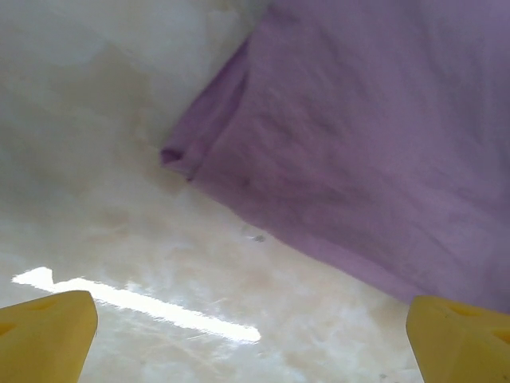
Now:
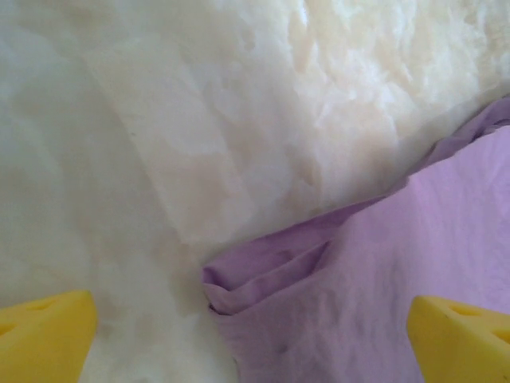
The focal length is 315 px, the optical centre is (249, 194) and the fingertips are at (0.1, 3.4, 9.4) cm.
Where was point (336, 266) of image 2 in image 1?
[253, 90]
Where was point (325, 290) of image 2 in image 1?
[256, 115]
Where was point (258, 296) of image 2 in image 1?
[204, 152]
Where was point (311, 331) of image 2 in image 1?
[264, 156]
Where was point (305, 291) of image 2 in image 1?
[237, 128]
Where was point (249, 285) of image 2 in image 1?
[193, 148]
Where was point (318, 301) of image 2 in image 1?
[255, 129]
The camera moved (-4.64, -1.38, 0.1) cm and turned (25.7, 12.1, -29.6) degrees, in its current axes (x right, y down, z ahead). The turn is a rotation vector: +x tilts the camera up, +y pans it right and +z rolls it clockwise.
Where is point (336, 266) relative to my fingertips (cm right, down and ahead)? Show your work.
Same point in image 1: (253, 90)
Lens distortion: small
Without the rotation = (253, 90) rotated by (-25.7, -12.1, 29.6) degrees = (203, 227)
Parallax in x = 203 - 336 = -133 px
Pixels from centre = 203 - 249 = -46 px
Depth = (focal length × move right - pixels from centre × move ahead) / parallax = (315 × (-4.64) - (-46) × 0.1) / (-133) = (-1461.6 - (-4.6)) / (-133) = -1457 / (-133) = 11.0 cm
Right of the camera = (x - centre x) × depth / focal length = (336 - 249) × 11.0 / 315 = 3.0 cm
Down from the camera = (y - centre y) × depth / focal length = (266 - 194) × 11.0 / 315 = 2.5 cm
From the fingertips = (right, down, depth) - fingertips = (3.0, 2.5, 11.0) - (0.1, 3.4, 9.4) = (2.9, -0.9, 1.6) cm
Between the fingers? no
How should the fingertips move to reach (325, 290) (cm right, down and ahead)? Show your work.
Same point in image 1: (256, 115)
Lens distortion: small
Without the rotation = (256, 115) rotated by (-25.7, -12.1, 29.6) degrees = (193, 249)
Parallax in x = 193 - 325 = -132 px
Pixels from centre = 193 - 249 = -56 px
Depth = (focal length × move right - pixels from centre × move ahead) / parallax = (315 × (-4.64) - (-56) × 0.1) / (-132) = (-1461.6 - (-5.6)) / (-132) = -1456 / (-132) = 11.0 cm
Right of the camera = (x - centre x) × depth / focal length = (325 - 249) × 11.0 / 315 = 2.7 cm
Down from the camera = (y - centre y) × depth / focal length = (290 - 194) × 11.0 / 315 = 3.4 cm
From the fingertips = (right, down, depth) - fingertips = (2.7, 3.4, 11.0) - (0.1, 3.4, 9.4) = (2.6, 0.0, 1.6) cm
Between the fingers? no
